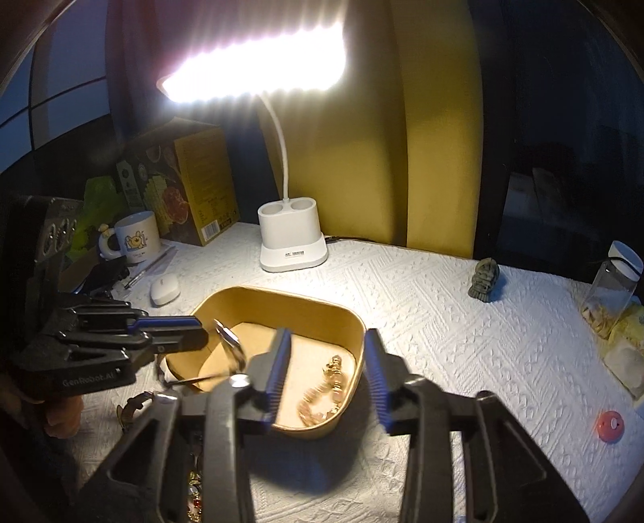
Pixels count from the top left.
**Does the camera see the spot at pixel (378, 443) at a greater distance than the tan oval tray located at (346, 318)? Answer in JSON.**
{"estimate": false}

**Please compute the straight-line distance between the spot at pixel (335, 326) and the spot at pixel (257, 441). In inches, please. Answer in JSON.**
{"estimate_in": 5}

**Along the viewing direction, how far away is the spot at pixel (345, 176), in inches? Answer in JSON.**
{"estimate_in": 14}

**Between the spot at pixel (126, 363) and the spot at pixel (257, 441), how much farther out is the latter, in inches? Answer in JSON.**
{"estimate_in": 3}

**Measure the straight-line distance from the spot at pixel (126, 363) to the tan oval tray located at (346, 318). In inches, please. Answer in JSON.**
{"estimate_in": 7}

